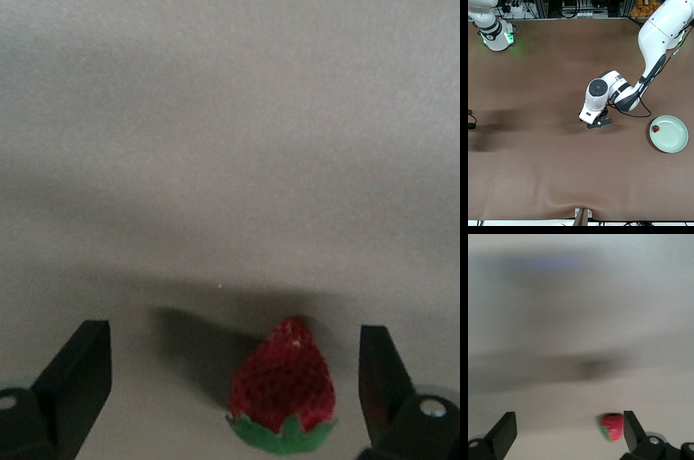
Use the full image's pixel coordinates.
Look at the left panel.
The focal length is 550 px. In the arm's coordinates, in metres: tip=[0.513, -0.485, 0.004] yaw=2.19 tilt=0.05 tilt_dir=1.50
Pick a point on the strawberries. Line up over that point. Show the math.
Strawberries: pixel (286, 390)
Where the gripper would land: (234, 364)
Error right in the image ≈ 0.015 m
Error up in the image ≈ -0.003 m
Image right, in the arm's axes = (cos(yaw), sin(yaw)) = (cos(2.19), sin(2.19)) = (-0.580, 0.814)
Image up, in the arm's axes = (-sin(yaw), cos(yaw)) = (-0.814, -0.580)
Move = error right · image right + error up · image up = 0.015 · (-0.580, 0.814) + (-0.003) · (-0.814, -0.580) = (-0.006, 0.014) m
New position = tip + move = (0.513, -0.485) + (-0.006, 0.014) = (0.507, -0.471) m
Distance to move = √((-0.006)² + 0.014²) = 0.015 m
Lined up before the move (within 0.02 m)? 0.015 < 0.02, so yes
